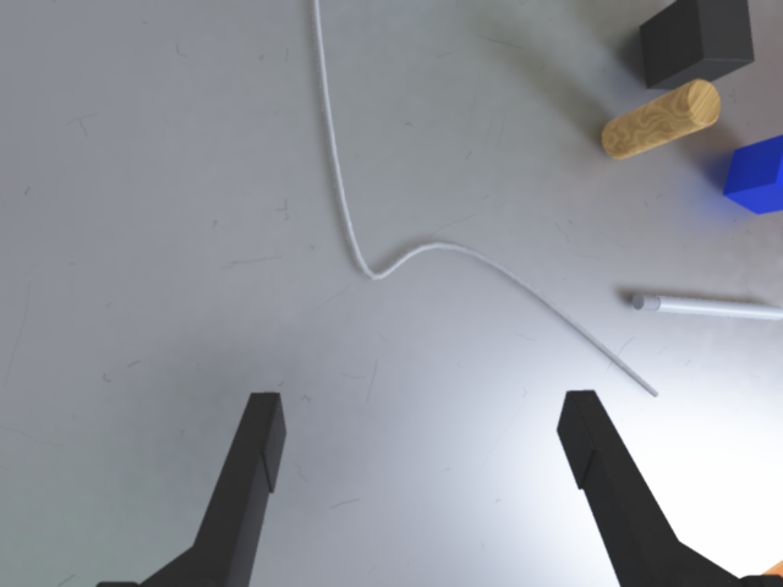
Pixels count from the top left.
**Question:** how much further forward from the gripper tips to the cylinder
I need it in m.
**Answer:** 0.15 m

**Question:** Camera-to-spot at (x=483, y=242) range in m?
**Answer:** 0.26 m

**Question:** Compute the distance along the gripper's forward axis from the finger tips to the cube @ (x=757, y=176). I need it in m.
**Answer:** 0.18 m

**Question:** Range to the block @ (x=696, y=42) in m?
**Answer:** 0.26 m

